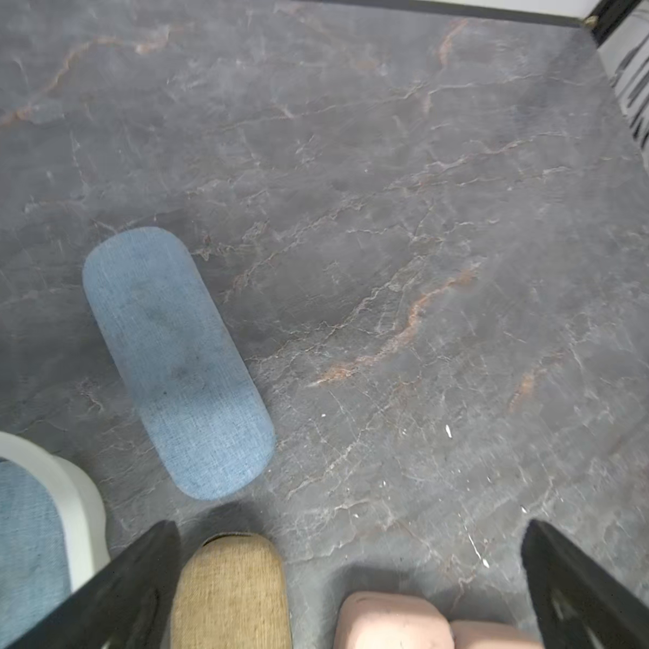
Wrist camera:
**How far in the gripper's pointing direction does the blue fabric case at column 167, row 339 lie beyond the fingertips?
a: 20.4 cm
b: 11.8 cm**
b

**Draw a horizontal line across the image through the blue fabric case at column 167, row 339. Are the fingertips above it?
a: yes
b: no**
b

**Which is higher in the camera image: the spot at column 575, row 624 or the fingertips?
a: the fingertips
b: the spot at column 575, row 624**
a

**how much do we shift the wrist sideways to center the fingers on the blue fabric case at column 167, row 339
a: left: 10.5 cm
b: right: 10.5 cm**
a

